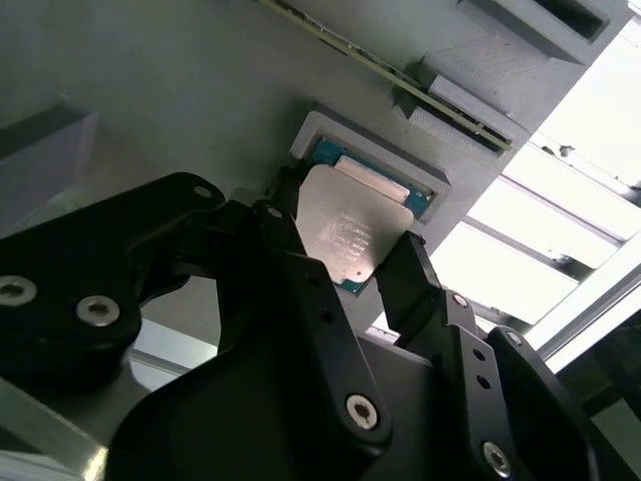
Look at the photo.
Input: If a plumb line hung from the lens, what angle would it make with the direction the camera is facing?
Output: ~32°
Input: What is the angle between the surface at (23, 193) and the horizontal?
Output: ~89°
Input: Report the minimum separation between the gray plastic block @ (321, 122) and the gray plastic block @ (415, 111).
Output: ~0.5 inches
